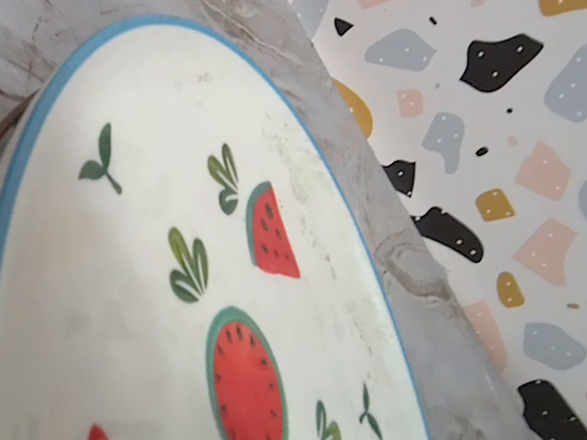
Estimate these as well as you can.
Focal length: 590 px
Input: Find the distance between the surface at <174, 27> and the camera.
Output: Approx. 0.165 metres
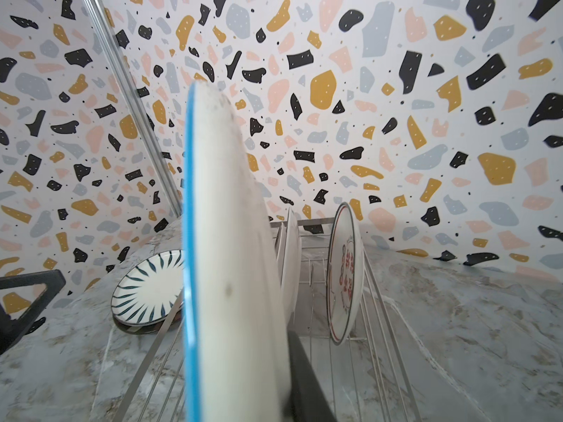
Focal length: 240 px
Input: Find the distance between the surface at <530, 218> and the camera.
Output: Approx. 0.430 metres
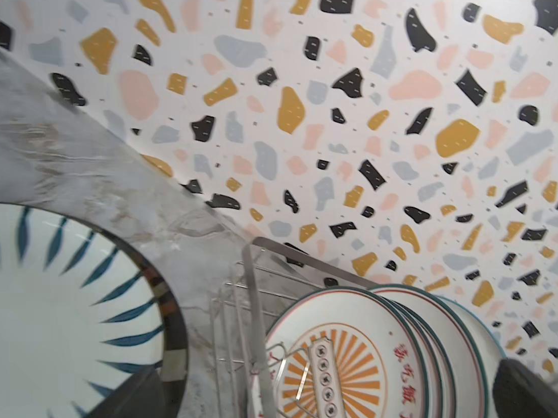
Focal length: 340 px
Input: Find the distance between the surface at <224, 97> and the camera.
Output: Approx. 0.484 metres
